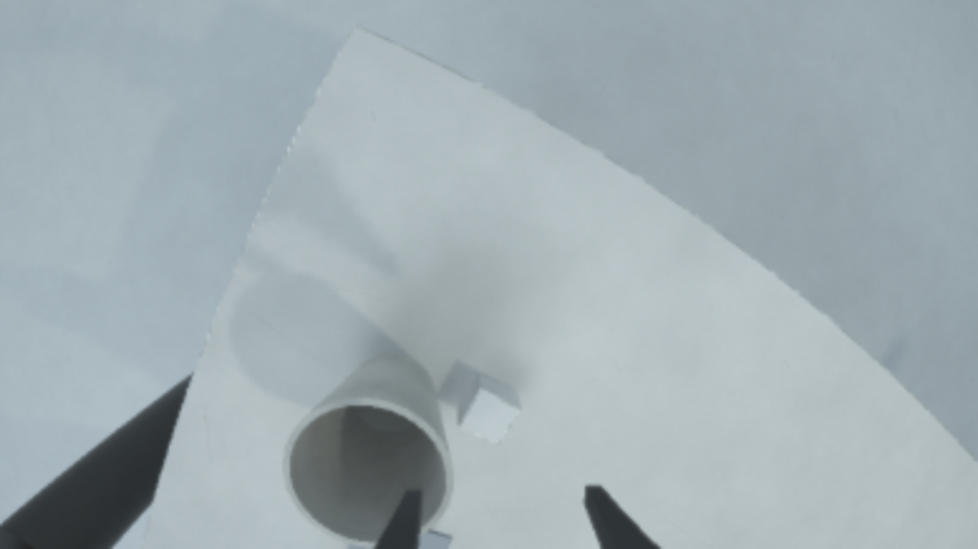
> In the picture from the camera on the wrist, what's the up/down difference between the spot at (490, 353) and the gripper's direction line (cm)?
Should be 0.8 cm up.
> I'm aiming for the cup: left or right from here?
Left for the cup.
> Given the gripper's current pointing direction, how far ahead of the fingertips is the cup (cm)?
Close to 11.0 cm.
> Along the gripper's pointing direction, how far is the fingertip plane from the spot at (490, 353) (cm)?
It's 13.7 cm.
